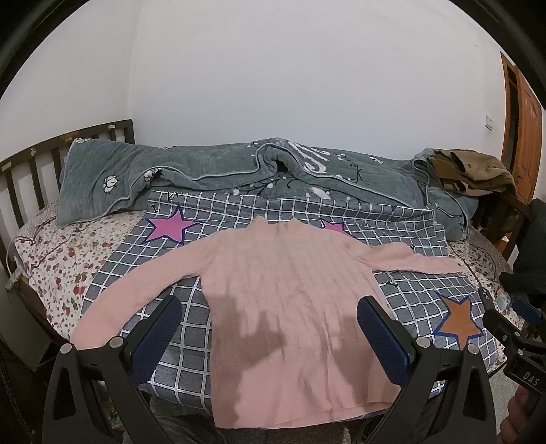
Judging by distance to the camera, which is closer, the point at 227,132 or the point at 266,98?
the point at 266,98

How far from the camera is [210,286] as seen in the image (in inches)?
14.77

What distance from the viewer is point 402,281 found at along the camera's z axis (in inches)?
16.15

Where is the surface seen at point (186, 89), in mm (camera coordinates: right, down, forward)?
(-429, -765, 819)

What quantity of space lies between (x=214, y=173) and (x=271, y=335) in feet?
1.762

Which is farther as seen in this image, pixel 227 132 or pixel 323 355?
pixel 227 132

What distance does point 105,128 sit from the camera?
0.707 metres

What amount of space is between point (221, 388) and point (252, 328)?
0.108 meters

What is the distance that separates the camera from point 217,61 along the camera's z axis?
73.5 cm

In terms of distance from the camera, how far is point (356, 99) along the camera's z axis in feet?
2.596

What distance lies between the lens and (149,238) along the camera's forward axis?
493 millimetres

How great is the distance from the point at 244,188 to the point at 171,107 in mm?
723

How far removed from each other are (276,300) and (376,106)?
1014 mm

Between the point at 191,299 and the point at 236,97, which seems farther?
the point at 236,97

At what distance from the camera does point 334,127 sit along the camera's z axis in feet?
2.890

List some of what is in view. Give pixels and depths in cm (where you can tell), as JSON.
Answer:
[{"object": "pink ribbed sweater", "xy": [290, 290], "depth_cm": 38.1}, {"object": "grey quilt", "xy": [239, 170], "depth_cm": 66.7}, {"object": "wooden headboard", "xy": [31, 160]}]

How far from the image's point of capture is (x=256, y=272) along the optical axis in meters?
0.419

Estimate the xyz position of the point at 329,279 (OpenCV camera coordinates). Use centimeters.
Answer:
(12.3, 8.5, 41.9)
